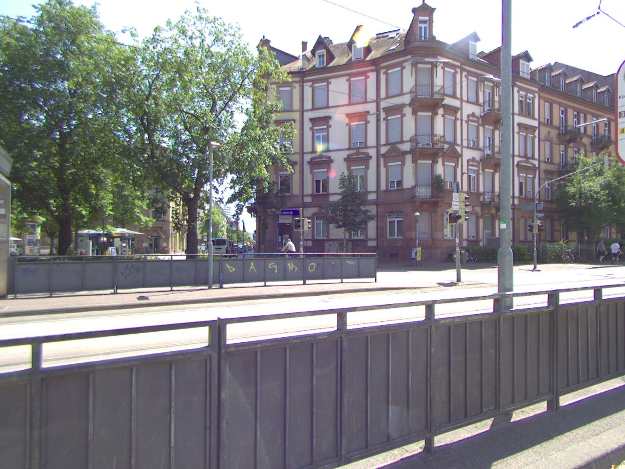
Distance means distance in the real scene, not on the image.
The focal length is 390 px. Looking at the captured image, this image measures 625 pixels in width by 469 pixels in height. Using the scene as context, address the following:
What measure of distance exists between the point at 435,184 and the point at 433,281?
17446 millimetres

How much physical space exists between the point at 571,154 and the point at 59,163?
40.1 m

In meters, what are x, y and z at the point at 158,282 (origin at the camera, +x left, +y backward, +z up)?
(4.29, -10.85, -1.30)

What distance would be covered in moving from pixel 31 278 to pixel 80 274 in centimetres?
103

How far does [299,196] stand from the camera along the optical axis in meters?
34.3

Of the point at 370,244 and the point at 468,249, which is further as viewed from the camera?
the point at 370,244

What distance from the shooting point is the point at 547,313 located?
318 inches

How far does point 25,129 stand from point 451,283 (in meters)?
18.4

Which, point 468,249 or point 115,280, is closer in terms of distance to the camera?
point 115,280

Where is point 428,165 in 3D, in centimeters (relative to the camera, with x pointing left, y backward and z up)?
(-904, -3043, 518)

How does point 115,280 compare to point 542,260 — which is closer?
point 115,280

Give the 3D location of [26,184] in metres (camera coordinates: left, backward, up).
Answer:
(12.61, -17.22, 2.12)

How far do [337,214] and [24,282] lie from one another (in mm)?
25596

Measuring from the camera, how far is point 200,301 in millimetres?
9301

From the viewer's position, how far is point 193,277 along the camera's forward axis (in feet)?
37.2

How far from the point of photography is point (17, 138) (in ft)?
51.1

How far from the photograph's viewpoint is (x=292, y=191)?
113ft

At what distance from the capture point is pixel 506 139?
322 cm

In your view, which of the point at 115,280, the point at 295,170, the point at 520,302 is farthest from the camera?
the point at 295,170

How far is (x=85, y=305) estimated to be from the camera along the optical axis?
27.3 ft

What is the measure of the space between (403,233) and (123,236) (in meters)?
31.7

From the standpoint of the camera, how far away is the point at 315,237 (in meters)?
33.9

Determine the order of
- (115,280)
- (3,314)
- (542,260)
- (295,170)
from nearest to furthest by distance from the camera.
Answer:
(3,314) < (115,280) < (542,260) < (295,170)
